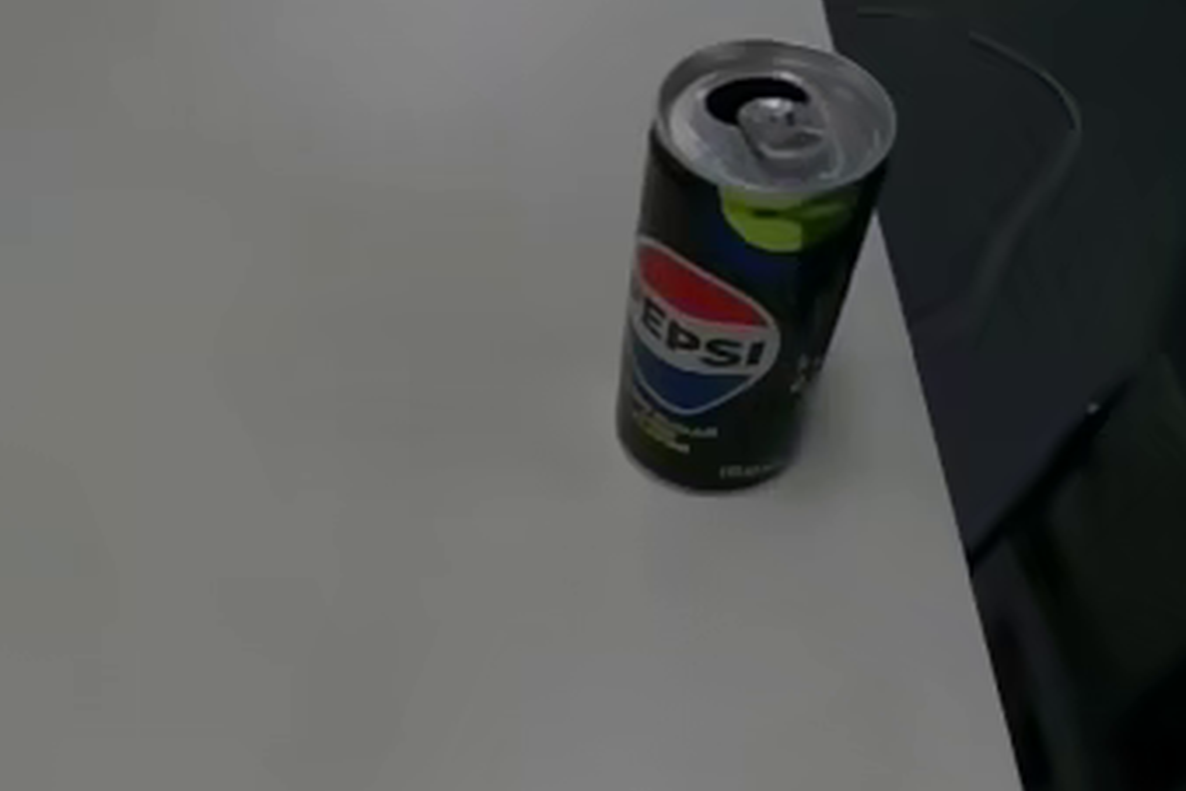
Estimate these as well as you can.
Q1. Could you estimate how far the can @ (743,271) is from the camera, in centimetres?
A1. 30.1

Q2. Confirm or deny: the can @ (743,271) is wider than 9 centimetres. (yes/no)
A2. No.

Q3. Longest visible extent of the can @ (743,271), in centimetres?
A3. 11.1

